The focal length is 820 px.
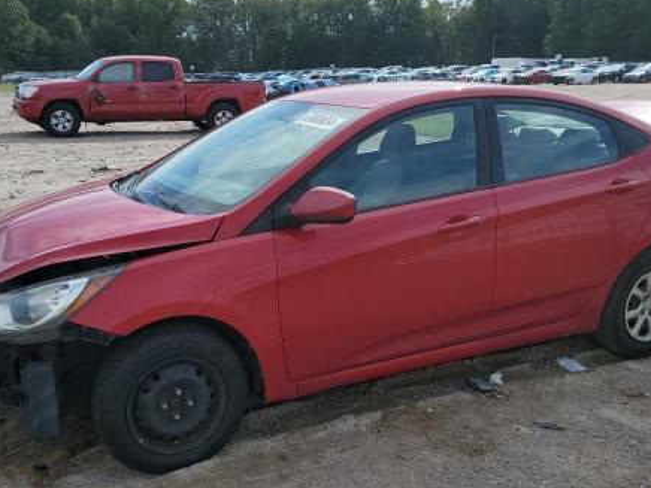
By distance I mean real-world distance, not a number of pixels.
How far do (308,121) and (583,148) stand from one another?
5.36 ft

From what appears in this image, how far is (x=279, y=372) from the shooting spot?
3.84m

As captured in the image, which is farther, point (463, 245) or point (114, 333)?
point (463, 245)

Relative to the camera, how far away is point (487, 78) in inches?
2561

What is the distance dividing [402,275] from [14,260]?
5.97ft

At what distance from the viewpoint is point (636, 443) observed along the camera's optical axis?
3.97 m

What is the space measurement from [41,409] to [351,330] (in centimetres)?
146

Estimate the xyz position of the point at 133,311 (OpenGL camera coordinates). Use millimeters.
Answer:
(-811, -285, -3455)

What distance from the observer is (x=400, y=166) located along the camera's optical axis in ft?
13.9

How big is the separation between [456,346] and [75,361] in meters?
1.94

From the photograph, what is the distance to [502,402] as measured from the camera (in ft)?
14.7

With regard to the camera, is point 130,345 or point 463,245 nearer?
point 130,345

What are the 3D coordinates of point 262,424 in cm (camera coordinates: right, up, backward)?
(-33, -95, -426)

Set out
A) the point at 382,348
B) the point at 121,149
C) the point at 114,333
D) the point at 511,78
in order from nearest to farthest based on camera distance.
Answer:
the point at 114,333 < the point at 382,348 < the point at 121,149 < the point at 511,78

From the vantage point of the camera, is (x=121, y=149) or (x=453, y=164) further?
(x=121, y=149)

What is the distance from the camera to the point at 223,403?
3.75 meters

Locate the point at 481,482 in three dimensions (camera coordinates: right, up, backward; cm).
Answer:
(70, -107, -363)

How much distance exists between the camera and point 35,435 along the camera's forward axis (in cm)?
350

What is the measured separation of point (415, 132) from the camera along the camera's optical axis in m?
4.34

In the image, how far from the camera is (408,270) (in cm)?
405

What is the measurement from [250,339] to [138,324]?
1.72ft

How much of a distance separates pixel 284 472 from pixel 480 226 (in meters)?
1.60

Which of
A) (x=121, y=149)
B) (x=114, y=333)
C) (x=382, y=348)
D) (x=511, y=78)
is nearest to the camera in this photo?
(x=114, y=333)
